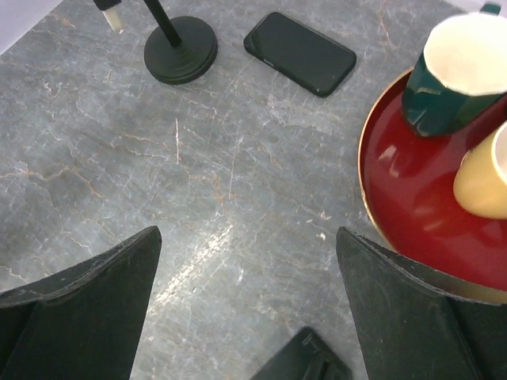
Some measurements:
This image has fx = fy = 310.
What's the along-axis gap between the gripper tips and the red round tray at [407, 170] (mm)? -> 169
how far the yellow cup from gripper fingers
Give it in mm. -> 249
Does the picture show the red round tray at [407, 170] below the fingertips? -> no
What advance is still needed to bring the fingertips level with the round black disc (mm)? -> 342
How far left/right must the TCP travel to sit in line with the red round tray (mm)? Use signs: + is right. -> 185
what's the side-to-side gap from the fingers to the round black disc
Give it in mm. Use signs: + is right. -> -101
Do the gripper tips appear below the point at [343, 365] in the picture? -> no
